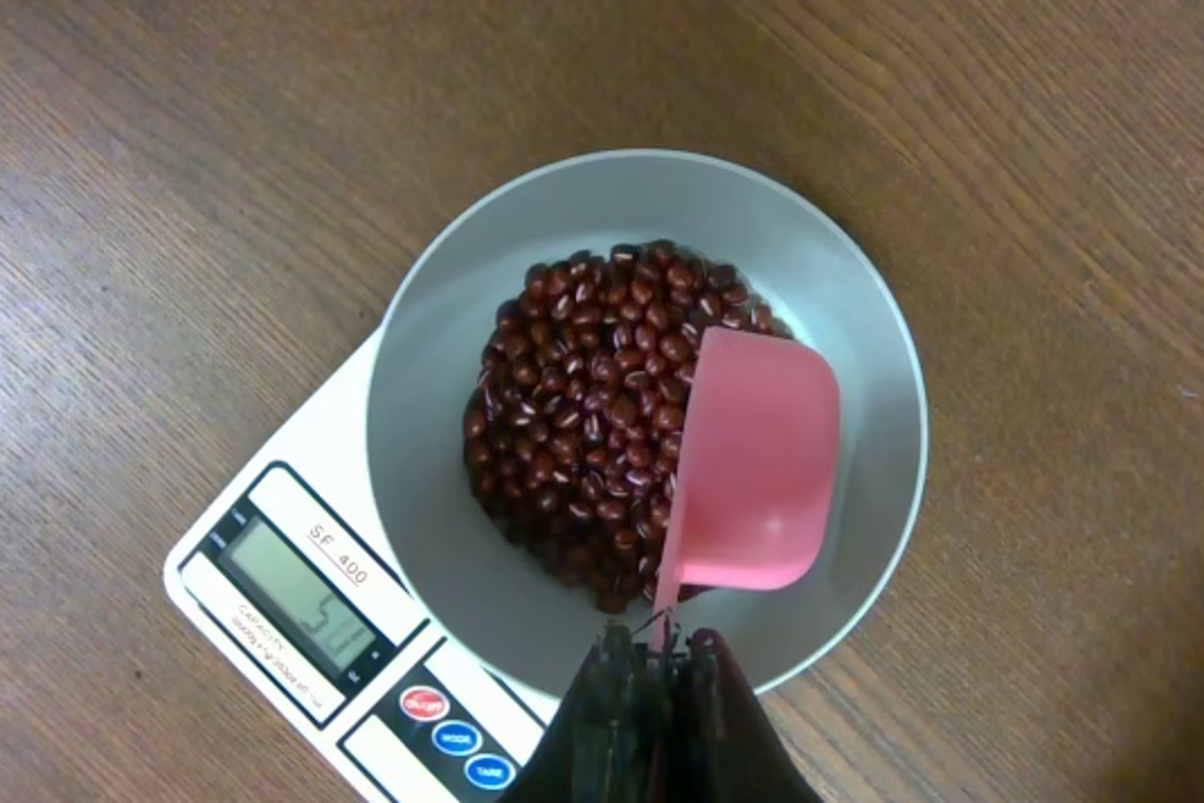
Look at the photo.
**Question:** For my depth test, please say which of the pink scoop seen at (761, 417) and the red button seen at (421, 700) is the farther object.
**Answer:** The red button.

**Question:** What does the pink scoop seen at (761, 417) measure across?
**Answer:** 0.026 meters.

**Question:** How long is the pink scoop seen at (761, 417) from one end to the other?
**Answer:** 0.043 meters.

